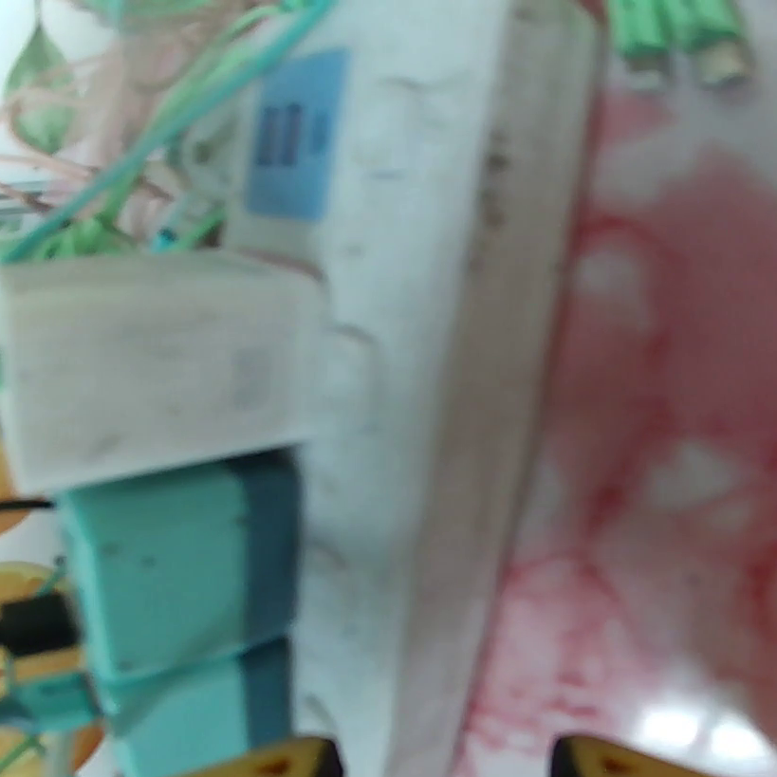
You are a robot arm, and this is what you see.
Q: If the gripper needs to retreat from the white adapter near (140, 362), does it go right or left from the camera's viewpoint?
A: right
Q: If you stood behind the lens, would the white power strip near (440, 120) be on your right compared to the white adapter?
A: yes
